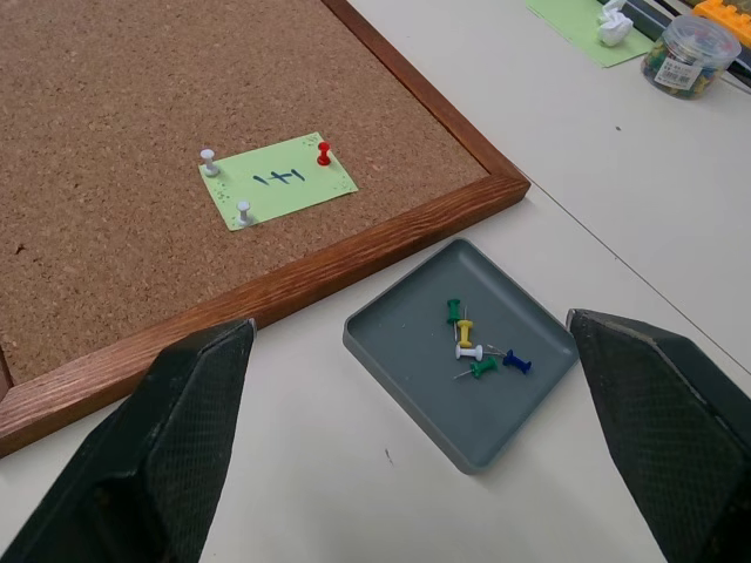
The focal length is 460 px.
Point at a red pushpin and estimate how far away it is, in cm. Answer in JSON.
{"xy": [324, 161], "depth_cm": 26.2}
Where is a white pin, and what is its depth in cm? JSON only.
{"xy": [209, 169], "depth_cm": 24.3}
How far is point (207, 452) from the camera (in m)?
0.074
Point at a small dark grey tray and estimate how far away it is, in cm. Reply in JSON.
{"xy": [400, 334], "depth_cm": 22.4}
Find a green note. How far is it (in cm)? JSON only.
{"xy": [279, 178], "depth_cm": 25.3}
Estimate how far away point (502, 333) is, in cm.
23.5
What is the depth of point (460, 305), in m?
0.238
